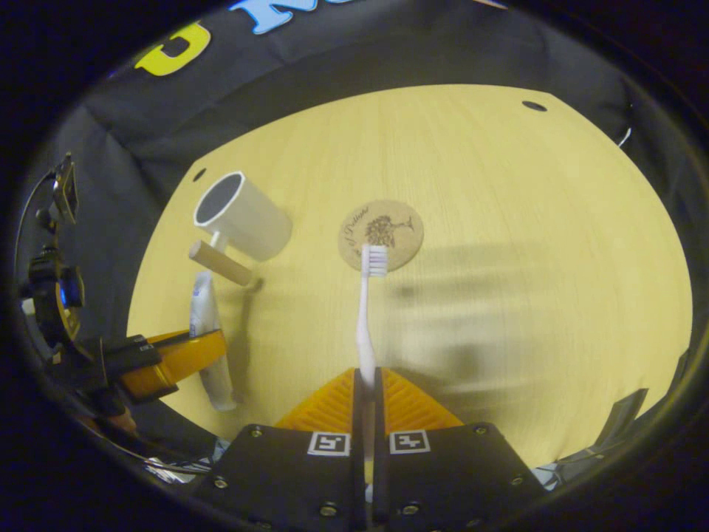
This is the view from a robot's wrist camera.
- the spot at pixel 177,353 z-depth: 5.6 inches
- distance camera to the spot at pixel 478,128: 10.9 inches
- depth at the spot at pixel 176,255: 15.5 inches
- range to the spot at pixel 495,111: 11.0 inches
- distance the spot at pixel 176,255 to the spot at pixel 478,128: 24.3 inches
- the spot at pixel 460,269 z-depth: 8.3 inches
